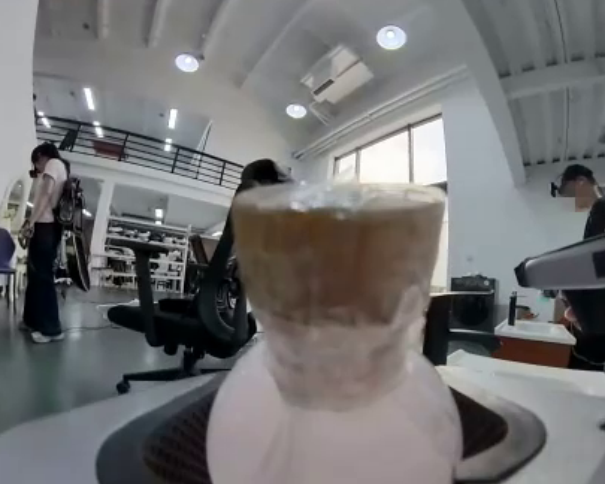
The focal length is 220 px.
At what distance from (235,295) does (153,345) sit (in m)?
0.377

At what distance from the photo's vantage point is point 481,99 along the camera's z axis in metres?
3.231

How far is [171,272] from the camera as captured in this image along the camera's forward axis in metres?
5.265

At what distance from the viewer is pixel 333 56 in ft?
13.248

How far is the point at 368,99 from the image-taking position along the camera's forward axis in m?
5.268

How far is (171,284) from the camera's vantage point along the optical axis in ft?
17.404

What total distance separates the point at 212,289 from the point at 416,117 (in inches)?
228.28

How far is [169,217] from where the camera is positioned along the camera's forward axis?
597.7cm

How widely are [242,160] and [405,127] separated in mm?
4454

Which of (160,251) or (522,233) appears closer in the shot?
(160,251)

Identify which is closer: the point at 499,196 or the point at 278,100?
the point at 499,196

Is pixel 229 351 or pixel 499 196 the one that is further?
pixel 499 196

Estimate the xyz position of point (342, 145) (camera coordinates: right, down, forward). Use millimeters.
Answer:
(1114, -2811, 6257)

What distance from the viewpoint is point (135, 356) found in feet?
4.293

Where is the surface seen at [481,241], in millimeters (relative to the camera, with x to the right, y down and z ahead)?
(2944, -74, 3053)

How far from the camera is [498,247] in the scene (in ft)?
9.245

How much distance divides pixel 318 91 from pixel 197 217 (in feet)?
14.604
